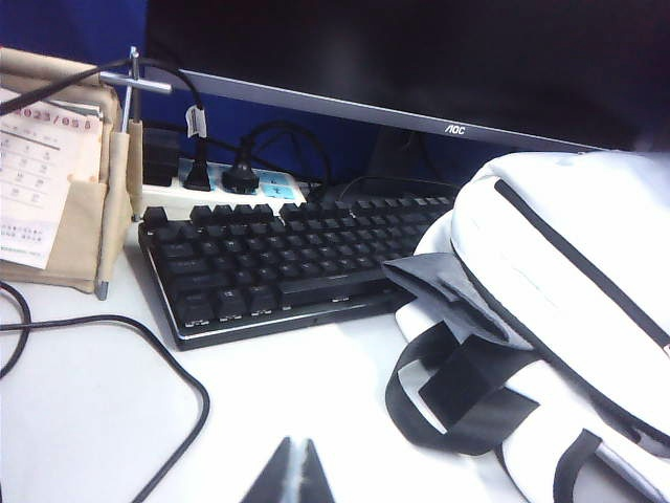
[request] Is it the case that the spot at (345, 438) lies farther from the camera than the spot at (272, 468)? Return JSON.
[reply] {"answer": true}
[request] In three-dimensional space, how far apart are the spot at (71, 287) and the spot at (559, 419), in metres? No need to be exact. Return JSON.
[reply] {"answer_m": 0.35}
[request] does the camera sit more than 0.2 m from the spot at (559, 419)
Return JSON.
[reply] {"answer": true}
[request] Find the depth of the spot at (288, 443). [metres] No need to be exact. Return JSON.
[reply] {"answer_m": 0.29}
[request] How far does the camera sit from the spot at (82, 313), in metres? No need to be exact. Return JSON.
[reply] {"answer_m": 0.33}
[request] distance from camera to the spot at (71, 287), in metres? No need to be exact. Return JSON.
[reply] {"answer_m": 0.35}
